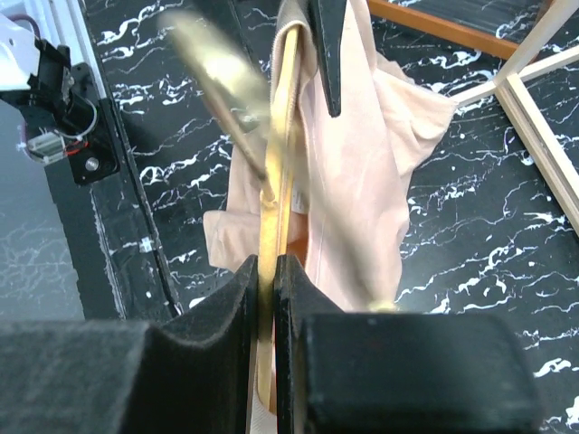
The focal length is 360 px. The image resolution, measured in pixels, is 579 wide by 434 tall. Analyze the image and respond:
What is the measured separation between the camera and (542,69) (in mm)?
476

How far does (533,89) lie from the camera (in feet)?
1.612

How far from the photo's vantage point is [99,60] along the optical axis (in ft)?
1.869

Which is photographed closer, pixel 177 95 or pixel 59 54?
pixel 59 54

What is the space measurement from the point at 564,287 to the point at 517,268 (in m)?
0.058

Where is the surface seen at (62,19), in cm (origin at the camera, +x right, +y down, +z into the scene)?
(-38.3, -33.8, 59.3)

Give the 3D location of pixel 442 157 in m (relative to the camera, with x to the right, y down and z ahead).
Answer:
(0.209, -0.086, 0.485)

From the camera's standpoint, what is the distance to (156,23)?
1.872 ft

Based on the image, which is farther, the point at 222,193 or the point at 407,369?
the point at 222,193

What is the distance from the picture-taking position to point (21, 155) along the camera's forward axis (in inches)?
21.63

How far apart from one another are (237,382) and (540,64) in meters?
0.583

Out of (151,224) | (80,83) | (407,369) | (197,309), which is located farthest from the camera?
(80,83)

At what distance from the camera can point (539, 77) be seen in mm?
494

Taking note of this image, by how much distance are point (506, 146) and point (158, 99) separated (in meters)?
0.507

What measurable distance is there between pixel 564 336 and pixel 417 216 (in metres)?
0.225

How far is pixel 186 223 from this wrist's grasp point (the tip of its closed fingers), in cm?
37.8

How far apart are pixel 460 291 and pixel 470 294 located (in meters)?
0.012

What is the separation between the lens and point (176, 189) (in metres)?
0.513

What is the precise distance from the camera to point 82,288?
0.498 metres

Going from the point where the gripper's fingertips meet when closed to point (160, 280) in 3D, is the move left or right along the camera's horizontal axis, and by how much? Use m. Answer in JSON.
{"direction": "left", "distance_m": 0.171}

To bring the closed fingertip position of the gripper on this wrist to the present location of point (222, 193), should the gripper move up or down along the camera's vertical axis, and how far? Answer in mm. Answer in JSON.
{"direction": "up", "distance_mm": 54}

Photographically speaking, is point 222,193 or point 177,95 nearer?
point 222,193

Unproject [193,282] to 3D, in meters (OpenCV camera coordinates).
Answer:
(-0.132, 0.085, 0.485)

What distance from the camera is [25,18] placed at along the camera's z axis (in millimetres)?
600

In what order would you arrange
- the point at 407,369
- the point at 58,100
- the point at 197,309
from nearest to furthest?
the point at 407,369
the point at 197,309
the point at 58,100

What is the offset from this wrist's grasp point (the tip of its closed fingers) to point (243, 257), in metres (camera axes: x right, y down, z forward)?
(-0.051, 0.030, 0.302)

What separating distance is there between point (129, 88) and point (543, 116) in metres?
0.606
